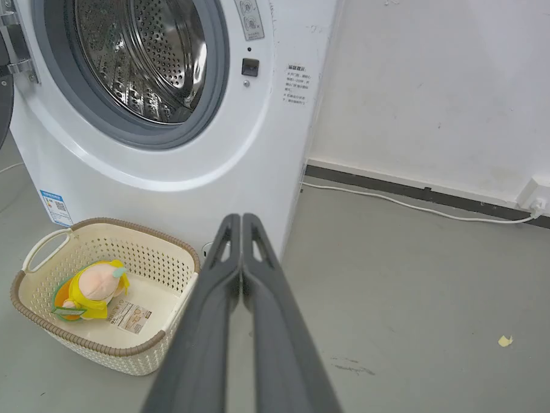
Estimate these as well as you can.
What's the z-distance of the grey floor at (423, 293) from the camera? (Unit: mm)
Approximately 758 mm

What depth would a depth sensor at the camera report for the point at (388, 319)? (Unit: mm)
Approximately 688 mm

